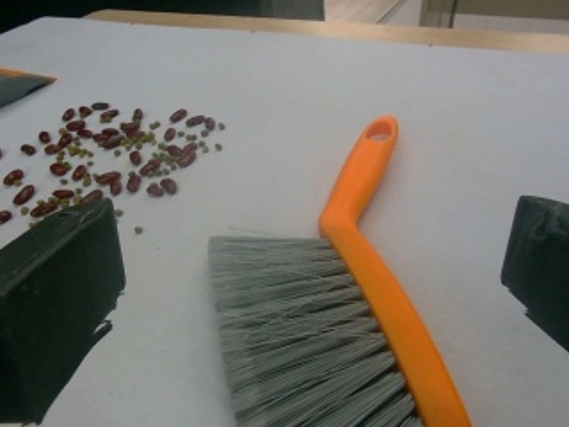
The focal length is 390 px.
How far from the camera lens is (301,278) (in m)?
0.18

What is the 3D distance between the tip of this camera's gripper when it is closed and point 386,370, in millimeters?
69

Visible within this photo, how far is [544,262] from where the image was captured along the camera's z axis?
0.07 m

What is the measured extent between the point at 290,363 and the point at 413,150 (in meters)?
0.17

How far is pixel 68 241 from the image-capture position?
0.07 meters

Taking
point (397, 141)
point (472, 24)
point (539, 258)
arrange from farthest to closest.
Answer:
point (472, 24), point (397, 141), point (539, 258)

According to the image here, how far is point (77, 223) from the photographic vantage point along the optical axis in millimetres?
74

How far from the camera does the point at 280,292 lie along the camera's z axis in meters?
0.17

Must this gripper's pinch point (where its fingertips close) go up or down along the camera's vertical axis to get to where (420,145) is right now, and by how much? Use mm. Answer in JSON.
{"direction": "up", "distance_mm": 53}

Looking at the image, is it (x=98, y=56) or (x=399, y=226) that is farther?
(x=98, y=56)

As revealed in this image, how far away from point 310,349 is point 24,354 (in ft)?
0.36

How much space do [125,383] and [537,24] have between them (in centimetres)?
149.4

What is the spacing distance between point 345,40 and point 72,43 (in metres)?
0.36

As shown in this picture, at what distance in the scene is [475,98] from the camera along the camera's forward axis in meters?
0.30

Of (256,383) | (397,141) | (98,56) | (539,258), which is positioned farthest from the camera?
(98,56)

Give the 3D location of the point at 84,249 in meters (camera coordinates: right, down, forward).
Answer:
(-0.038, 0.007, 0.074)

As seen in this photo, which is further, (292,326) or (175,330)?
(175,330)

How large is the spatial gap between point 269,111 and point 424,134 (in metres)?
0.12

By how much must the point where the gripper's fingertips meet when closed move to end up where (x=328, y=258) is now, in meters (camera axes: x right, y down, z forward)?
(0.012, 0.015, 0.070)

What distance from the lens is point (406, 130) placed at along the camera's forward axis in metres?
0.27

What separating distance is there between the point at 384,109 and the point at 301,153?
8.2 centimetres

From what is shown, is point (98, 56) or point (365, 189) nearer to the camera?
point (365, 189)

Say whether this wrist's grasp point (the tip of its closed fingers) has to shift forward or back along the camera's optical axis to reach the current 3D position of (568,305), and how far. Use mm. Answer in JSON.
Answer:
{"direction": "back", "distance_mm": 41}

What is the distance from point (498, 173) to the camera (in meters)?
0.23

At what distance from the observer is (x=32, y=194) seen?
27.1 centimetres

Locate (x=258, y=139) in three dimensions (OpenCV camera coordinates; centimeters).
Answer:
(-1.9, -5.5, 28.8)

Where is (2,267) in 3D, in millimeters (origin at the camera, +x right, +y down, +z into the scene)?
(-44, 9, 61)
